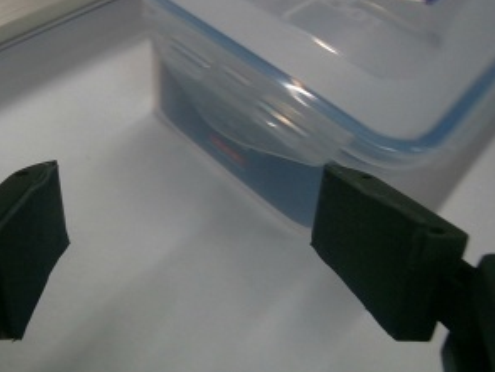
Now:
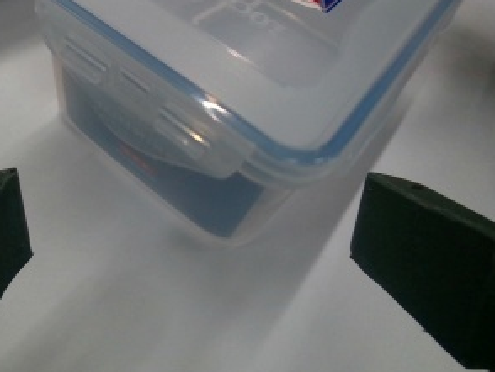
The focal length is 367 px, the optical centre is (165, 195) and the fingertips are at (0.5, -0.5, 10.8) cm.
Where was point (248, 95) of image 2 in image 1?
[345, 87]
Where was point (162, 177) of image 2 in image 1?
[251, 167]
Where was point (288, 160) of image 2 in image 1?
[385, 149]
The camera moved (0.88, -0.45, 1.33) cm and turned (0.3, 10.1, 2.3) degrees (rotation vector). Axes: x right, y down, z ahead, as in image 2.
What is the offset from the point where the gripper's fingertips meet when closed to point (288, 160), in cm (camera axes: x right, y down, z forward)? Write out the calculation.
Match in image 1: (385, 149)
Lens distortion: small, but the parallax is too slight for a reliable depth
Depth ~ 10.6 cm
Right of the camera = (x - centre x) * depth / focal length = (288 - 165) * 10.6 / 367 = 3.6 cm
Down from the camera = (y - centre y) * depth / focal length = (160 - 195) * 10.6 / 367 = -1.0 cm
Offset = (right, down, depth) - fingertips = (3.6, -1.0, 10.6) - (0.5, -0.5, 10.8) = (3.1, -0.5, -0.2) cm
Between the fingers? maybe
